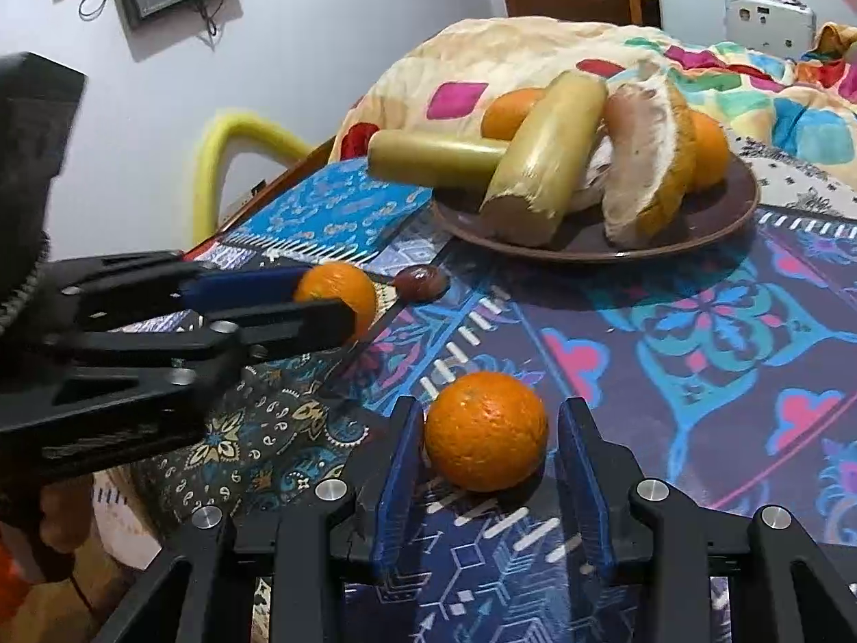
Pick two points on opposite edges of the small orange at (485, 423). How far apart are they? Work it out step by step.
Real size ≈ 3.4 cm
Endpoints: (485, 372), (485, 491)
Apparent size = 491 - 372 = 119 px
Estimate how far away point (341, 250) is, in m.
0.26
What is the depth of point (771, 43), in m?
1.07
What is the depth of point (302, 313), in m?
0.13
